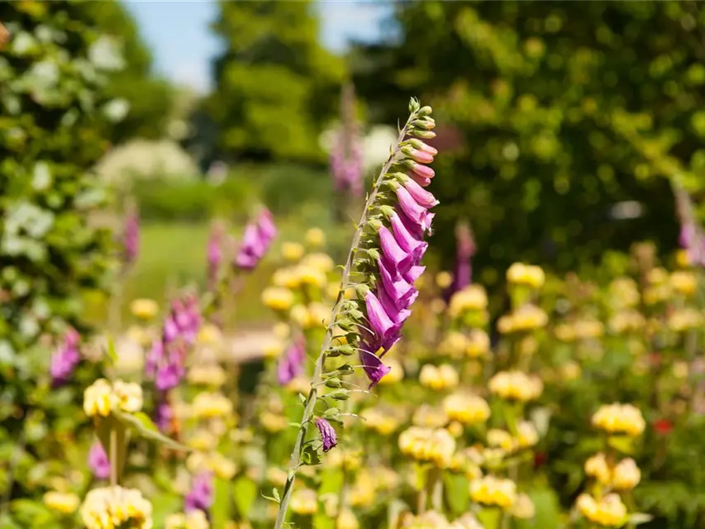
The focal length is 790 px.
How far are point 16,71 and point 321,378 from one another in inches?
103

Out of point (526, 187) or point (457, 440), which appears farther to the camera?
point (526, 187)

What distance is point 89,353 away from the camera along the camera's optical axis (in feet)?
13.0

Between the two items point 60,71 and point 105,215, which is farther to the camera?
point 105,215

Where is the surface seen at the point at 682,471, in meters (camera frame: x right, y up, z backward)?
(1.52, -0.95, -3.66)

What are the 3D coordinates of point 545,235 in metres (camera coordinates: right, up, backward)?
(1.65, 0.24, -6.81)

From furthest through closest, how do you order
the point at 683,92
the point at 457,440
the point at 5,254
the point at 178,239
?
1. the point at 178,239
2. the point at 683,92
3. the point at 5,254
4. the point at 457,440

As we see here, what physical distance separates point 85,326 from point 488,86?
454cm

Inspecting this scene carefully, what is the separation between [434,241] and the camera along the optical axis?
25.5ft

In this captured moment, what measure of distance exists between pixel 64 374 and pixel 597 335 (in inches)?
140

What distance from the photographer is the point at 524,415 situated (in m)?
4.22

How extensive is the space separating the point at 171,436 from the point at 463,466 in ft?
4.42

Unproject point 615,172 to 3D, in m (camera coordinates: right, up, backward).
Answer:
(2.22, 0.78, -6.71)

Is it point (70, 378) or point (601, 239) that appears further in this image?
point (601, 239)

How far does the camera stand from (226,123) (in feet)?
138

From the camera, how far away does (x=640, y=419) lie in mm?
2649

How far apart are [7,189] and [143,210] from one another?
903 inches

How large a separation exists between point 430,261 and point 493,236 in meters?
0.75

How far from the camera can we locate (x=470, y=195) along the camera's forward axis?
719cm

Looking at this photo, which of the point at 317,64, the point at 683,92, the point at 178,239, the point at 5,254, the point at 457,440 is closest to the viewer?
the point at 457,440

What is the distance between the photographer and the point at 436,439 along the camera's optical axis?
2289 mm

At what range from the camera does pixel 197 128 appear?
176 ft

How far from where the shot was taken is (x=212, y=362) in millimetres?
5527
